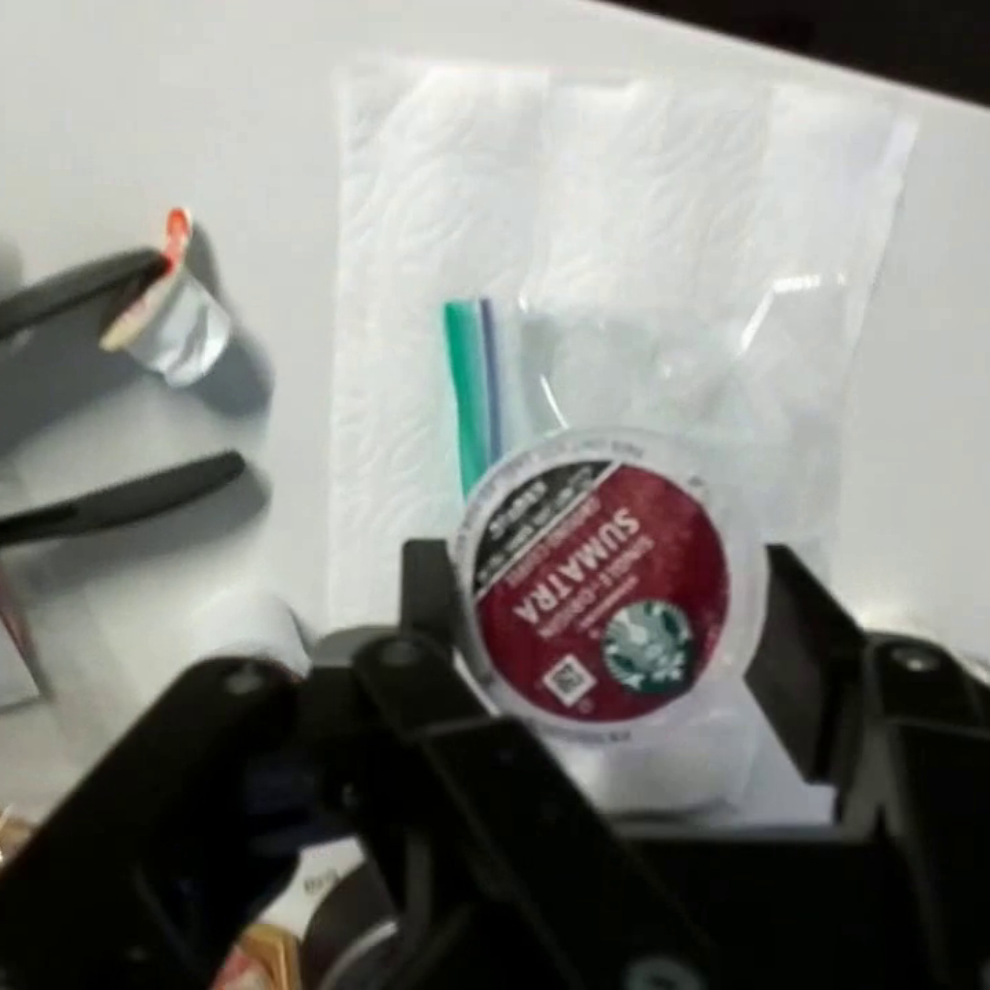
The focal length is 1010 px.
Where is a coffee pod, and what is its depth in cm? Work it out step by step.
Location: (601, 590)
Edges: (603, 742), (614, 428)
Apparent size = √((614 - 603)² + (742 - 428)²) = 314 px
True size ≈ 4.7 cm
Distance from the camera = focal length × true size / apparent size = 1010 × 4.7 / 314 = 15.1 cm
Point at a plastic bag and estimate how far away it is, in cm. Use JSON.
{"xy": [704, 373], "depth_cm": 35.3}
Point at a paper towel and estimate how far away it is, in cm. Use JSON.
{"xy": [428, 165], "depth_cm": 30.6}
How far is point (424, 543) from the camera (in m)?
0.161
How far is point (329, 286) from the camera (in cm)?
31.7
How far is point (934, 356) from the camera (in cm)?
37.2
